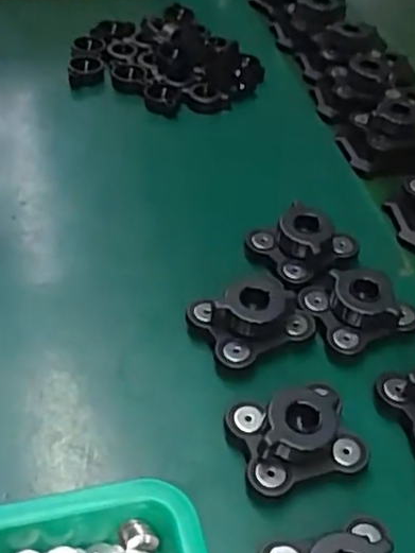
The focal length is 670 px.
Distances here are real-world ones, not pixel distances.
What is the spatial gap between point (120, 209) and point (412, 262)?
0.280 m

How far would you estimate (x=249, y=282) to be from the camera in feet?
1.180

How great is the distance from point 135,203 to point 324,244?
0.251 m

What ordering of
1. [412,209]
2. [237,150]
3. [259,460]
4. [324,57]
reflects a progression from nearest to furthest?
[259,460], [412,209], [237,150], [324,57]

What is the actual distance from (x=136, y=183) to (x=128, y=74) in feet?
0.310

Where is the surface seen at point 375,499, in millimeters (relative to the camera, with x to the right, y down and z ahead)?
(78, 104, 307)

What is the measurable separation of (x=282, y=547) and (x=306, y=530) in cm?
1.9

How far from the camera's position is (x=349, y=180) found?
49.2cm

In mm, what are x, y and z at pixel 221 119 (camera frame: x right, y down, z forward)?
(11, -123, 532)

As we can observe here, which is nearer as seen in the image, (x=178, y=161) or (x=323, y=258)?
(x=323, y=258)

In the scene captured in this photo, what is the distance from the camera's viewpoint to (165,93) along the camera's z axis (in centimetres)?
52.7

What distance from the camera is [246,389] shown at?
338mm

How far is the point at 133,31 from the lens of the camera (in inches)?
22.84

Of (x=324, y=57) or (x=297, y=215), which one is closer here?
(x=297, y=215)

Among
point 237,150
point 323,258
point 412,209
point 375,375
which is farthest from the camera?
point 237,150

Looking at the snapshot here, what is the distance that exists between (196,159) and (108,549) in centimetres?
33.5

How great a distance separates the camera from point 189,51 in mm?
564

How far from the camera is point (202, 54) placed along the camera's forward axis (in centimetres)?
56.4

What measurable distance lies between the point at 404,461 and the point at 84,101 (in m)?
0.370

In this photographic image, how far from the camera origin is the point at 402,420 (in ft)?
1.077

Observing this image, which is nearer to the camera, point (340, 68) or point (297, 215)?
point (297, 215)

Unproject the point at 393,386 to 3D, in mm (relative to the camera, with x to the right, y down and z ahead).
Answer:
(95, 56, 336)

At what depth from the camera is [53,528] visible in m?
0.278
